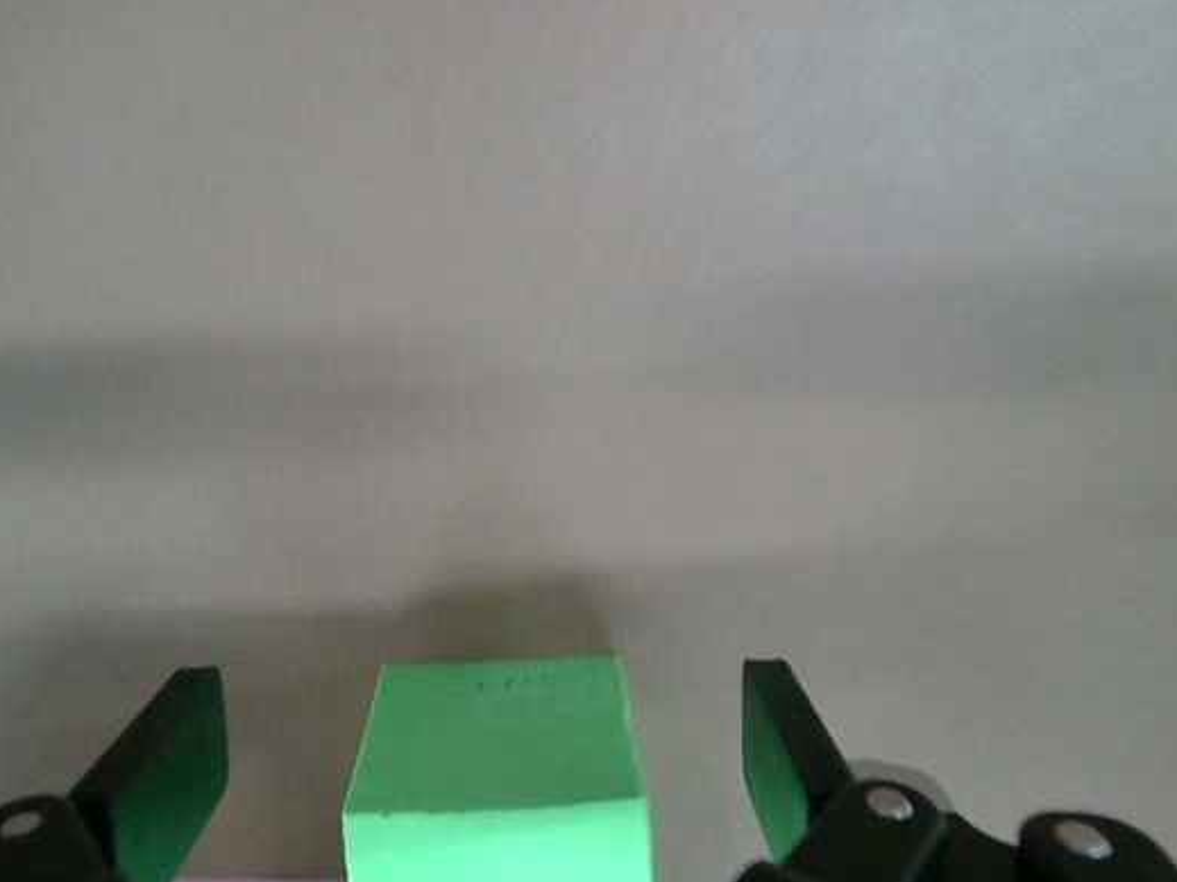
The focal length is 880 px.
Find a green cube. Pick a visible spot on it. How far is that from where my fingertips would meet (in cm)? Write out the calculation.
Where the fingertips would meet: pixel (484, 679), depth ≈ 16.4 cm
Green cube: pixel (490, 778), depth ≈ 17.1 cm
Ahead = object depth - fingertip depth = 17.1 - 16.4 = 0.7 cm
Right of the fingertips ≈ 0.1 cm
Down from the fingertips ≈ 2.2 cm
Total distance = √(ahead² + right² + down²) = √(0.7² + 0.1² + 2.2²) = 2.3 cm
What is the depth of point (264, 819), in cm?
23.2
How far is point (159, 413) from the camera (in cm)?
21.5
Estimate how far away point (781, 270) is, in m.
0.213
